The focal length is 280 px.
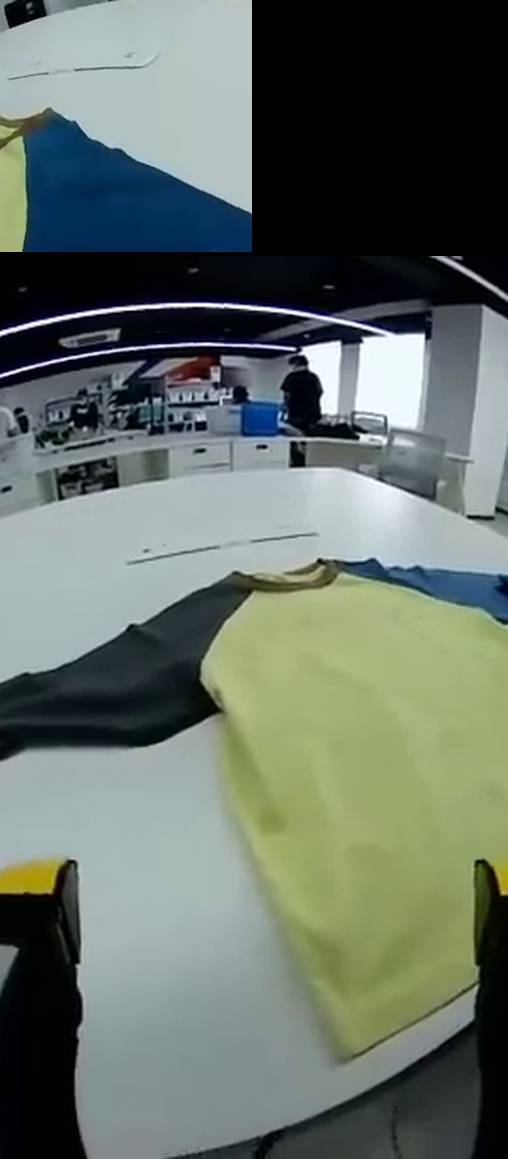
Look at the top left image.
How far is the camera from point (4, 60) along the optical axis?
672 millimetres

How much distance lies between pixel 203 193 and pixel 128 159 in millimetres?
69

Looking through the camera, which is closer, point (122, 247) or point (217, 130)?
point (122, 247)

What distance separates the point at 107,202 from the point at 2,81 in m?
0.44

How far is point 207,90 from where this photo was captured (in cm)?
28.6

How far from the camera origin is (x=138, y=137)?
0.24 m

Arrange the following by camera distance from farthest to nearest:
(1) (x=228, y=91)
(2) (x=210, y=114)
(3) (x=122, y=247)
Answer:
(1) (x=228, y=91)
(2) (x=210, y=114)
(3) (x=122, y=247)

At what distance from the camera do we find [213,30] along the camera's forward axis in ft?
1.53

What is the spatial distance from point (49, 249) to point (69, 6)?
2884mm

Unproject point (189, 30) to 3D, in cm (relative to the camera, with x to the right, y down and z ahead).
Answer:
(10.2, -17.9, 48.4)

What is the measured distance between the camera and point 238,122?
0.753 feet

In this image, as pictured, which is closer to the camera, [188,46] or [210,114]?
[210,114]

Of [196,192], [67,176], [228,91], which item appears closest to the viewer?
[196,192]

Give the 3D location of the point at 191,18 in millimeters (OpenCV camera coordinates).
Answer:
(118, -235, 556)

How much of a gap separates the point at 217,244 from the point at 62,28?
0.77m

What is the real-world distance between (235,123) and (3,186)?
215 millimetres

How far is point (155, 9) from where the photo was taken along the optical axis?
0.70 metres

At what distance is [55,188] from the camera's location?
0.21m

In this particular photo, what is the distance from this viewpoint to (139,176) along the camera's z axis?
0.20 m

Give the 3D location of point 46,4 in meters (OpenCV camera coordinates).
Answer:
(-0.858, -1.236, 2.524)

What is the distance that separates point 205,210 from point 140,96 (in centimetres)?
16.9

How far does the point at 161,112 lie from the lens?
0.27 m

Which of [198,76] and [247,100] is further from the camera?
[198,76]
